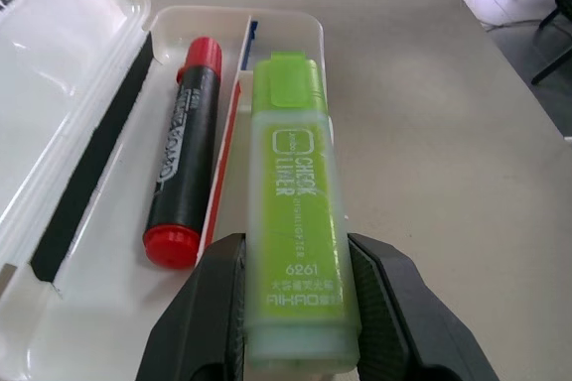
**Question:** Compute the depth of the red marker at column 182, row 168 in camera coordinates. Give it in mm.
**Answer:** Roughly 135 mm from the viewpoint.

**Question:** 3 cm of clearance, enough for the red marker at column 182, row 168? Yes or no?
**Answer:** yes

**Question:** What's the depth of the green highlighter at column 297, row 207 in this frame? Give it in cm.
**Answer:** Maybe 9.4 cm.

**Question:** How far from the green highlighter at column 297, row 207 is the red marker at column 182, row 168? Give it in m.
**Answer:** I get 0.057 m.

